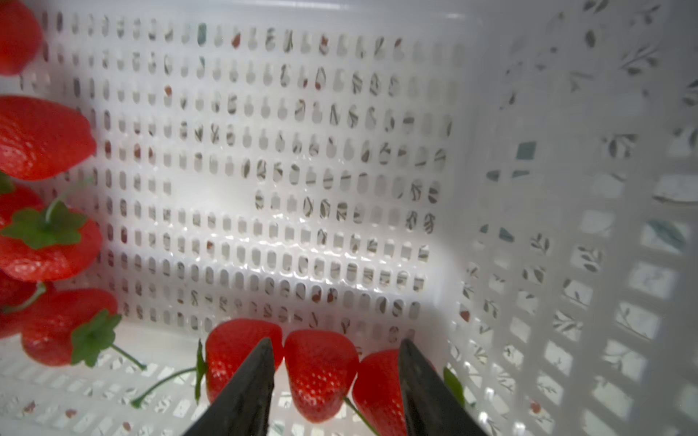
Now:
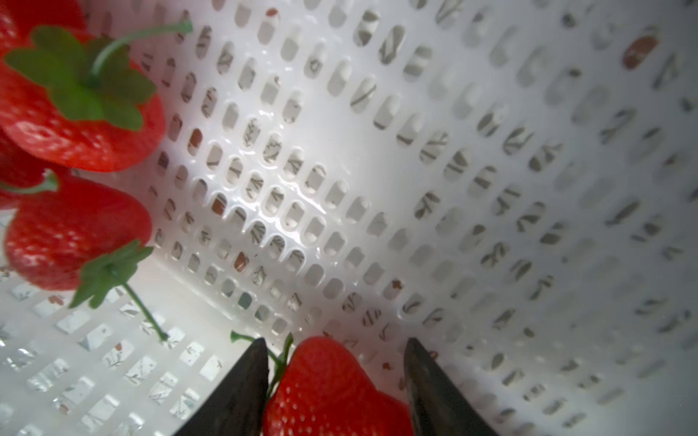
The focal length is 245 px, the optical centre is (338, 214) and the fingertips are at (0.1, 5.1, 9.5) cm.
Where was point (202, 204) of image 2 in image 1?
[143, 270]
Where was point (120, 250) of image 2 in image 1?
[95, 318]
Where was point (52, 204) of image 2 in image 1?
[45, 306]
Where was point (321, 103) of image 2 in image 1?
[180, 176]
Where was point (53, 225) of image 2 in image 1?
[47, 317]
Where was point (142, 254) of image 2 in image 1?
[114, 320]
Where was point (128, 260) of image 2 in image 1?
[105, 327]
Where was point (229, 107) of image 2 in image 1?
[135, 205]
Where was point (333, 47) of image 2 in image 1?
[172, 146]
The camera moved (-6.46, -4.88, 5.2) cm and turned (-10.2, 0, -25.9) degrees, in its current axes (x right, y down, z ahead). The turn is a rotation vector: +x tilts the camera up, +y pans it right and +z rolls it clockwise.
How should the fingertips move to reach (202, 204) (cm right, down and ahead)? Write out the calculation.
In image 1: (143, 270)
Lens distortion: small, but non-square pixels can throw off triangulation
Depth ≈ 10.9 cm
Right of the camera = (x - centre x) * depth / focal length = (202 - 338) * 10.9 / 245 = -6.1 cm
Down from the camera = (y - centre y) * depth / focal length = (204 - 214) * 10.9 / 245 = -0.4 cm
Offset = (right, down, depth) - fingertips = (-6.1, -0.4, 10.9) - (0.1, 5.1, 9.5) = (-6.2, -5.5, 1.4) cm
If I closed now, would that point be between the fingertips? no
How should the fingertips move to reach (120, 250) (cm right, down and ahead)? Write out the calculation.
In image 1: (95, 318)
Lens distortion: small, but non-square pixels can throw off triangulation
Depth ≈ 8.9 cm
Right of the camera = (x - centre x) * depth / focal length = (120 - 338) * 8.9 / 245 = -7.9 cm
Down from the camera = (y - centre y) * depth / focal length = (250 - 214) * 8.9 / 245 = 1.3 cm
Offset = (right, down, depth) - fingertips = (-7.9, 1.3, 8.9) - (0.1, 5.1, 9.5) = (-8.0, -3.8, -0.6) cm
If I closed now, would that point be between the fingertips? no
